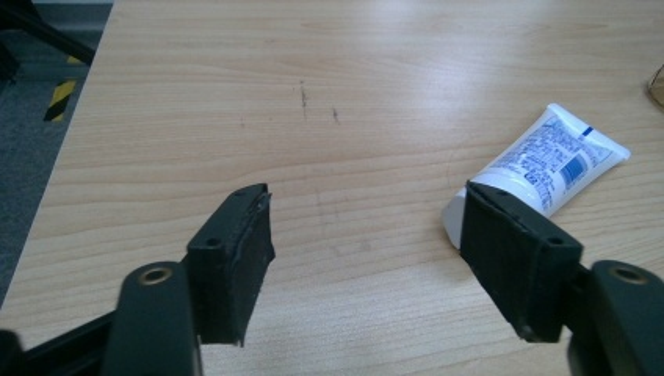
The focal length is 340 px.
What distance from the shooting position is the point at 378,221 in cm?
19.2

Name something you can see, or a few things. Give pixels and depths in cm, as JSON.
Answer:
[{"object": "tube", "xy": [548, 160], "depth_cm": 18.4}]

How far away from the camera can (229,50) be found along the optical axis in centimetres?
27.4

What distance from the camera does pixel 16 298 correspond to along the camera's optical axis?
5.98 inches

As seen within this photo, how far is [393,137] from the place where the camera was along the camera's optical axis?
0.232 metres

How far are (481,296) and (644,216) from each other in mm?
132

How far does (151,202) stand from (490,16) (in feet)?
1.183

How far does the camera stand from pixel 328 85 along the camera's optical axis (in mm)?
259

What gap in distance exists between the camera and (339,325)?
0.157 m

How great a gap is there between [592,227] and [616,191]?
41mm

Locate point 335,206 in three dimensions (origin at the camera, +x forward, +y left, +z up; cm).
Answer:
(19.6, -0.2, -1.0)

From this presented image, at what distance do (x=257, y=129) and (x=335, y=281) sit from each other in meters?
0.115

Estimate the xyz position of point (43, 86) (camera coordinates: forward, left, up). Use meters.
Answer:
(1.140, 0.978, 0.343)

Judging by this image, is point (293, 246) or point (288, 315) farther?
point (293, 246)

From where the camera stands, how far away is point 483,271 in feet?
0.307

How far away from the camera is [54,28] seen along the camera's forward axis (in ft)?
3.438

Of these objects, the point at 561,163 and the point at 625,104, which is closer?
the point at 561,163

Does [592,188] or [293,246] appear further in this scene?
[592,188]
